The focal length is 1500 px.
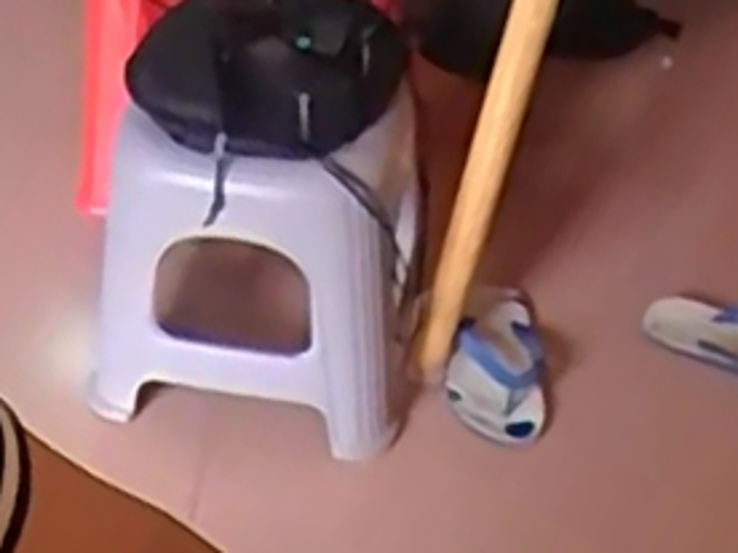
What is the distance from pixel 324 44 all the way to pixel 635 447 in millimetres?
526

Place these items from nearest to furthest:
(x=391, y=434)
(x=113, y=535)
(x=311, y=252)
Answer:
(x=113, y=535), (x=311, y=252), (x=391, y=434)

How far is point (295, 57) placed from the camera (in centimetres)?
138.8

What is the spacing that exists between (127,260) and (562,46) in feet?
3.147

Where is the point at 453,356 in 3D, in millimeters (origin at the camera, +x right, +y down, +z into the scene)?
(86, 83, 1559)

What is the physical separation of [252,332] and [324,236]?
222 millimetres

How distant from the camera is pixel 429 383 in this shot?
61.48 inches

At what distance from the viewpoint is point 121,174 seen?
1411mm

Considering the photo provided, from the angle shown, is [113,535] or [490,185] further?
[490,185]

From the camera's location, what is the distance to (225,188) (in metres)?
1.322

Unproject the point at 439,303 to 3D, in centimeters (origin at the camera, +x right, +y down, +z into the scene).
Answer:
(7.2, 2.7, 155.0)

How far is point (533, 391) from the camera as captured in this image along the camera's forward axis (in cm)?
154.7

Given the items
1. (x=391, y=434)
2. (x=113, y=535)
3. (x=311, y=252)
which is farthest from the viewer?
(x=391, y=434)

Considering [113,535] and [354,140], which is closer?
[113,535]

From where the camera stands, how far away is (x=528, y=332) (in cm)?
162.0

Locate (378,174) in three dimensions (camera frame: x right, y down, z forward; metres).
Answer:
(0.008, -0.095, 1.401)

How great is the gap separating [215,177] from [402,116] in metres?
0.222

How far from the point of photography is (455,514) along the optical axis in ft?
5.099

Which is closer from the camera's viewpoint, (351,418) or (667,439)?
(351,418)

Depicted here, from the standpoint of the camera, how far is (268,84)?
4.450 ft

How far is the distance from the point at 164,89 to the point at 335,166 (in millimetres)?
173

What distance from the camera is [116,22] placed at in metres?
1.627

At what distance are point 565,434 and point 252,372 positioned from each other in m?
0.357
